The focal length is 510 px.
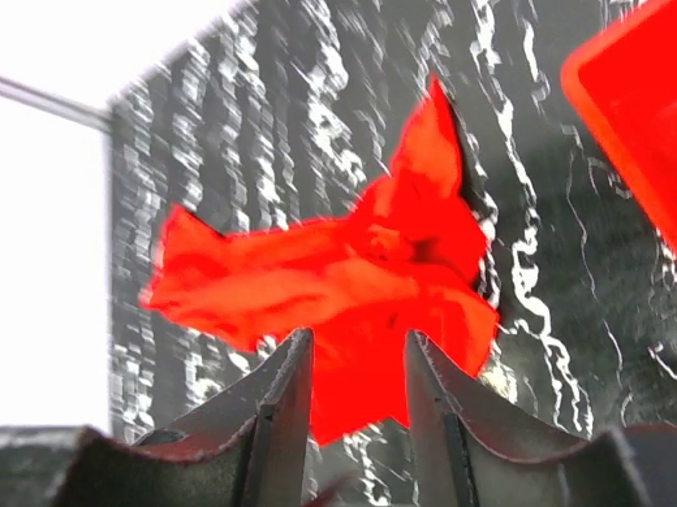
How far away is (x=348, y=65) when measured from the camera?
0.63 m

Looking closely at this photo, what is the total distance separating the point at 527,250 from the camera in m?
0.46

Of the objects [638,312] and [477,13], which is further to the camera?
[477,13]

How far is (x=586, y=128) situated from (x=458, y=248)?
0.510 feet

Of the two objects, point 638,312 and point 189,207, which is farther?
point 189,207

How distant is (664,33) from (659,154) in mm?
91

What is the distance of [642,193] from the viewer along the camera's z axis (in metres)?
0.34

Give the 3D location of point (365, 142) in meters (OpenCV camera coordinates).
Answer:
(0.031, -0.129, 0.599)

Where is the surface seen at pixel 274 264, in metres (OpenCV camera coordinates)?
(-0.075, 0.014, 0.605)

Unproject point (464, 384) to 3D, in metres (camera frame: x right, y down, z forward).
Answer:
(0.025, 0.027, 0.101)

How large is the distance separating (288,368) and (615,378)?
0.38 m

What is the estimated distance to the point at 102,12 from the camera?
774mm

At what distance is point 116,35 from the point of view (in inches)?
32.49

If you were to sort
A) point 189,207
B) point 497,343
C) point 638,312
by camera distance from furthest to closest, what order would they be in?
point 189,207
point 497,343
point 638,312

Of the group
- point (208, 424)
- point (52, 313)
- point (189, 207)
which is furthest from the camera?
point (52, 313)

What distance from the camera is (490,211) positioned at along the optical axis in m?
0.49

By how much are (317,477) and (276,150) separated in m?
0.41

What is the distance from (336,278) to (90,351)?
0.60 metres

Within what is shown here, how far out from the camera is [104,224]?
936 mm

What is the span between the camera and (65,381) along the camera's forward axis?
84.1cm

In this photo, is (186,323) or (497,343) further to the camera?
(186,323)

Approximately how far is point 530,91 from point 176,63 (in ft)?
2.01

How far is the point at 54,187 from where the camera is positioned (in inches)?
35.81
